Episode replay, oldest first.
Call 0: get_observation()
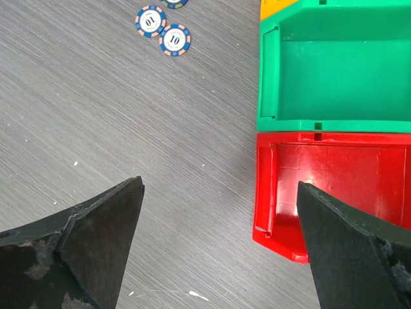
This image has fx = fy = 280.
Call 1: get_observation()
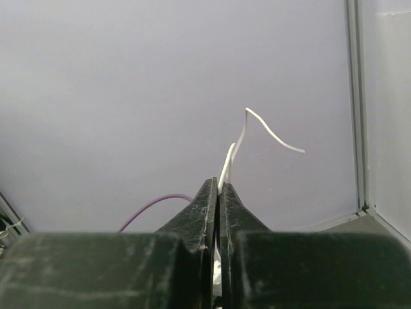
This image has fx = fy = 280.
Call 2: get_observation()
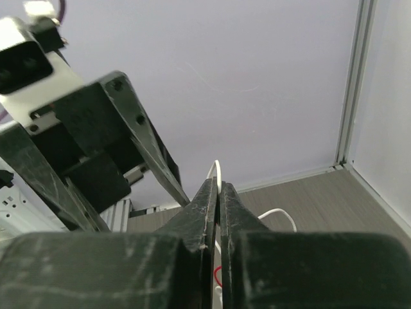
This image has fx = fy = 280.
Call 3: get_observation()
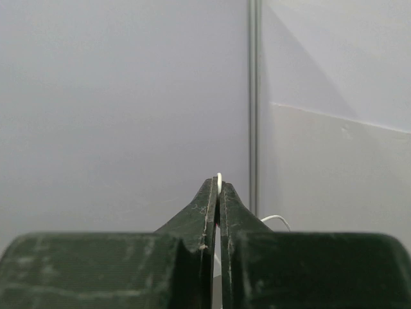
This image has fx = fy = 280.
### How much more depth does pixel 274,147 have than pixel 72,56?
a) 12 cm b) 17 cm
b

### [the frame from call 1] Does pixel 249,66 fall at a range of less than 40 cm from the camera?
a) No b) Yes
a

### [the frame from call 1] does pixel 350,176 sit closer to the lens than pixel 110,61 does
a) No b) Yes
a

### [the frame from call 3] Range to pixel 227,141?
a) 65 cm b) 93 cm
b

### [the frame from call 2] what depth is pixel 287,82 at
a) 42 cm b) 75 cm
b

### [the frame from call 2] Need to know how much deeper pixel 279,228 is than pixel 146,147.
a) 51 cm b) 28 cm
a

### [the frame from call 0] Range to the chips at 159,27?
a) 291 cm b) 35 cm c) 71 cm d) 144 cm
b

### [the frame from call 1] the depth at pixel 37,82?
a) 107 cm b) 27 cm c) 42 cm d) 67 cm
d

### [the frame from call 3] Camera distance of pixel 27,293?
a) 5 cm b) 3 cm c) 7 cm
b

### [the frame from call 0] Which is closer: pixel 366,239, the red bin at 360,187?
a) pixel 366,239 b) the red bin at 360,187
a

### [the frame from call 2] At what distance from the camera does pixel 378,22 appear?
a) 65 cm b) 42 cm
a

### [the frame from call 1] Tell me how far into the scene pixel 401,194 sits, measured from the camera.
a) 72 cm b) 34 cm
a

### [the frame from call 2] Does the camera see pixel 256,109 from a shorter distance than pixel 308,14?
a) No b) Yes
a

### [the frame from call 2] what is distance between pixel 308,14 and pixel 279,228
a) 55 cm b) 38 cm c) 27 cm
a

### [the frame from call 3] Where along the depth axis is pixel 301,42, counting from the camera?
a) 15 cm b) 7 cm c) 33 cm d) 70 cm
d

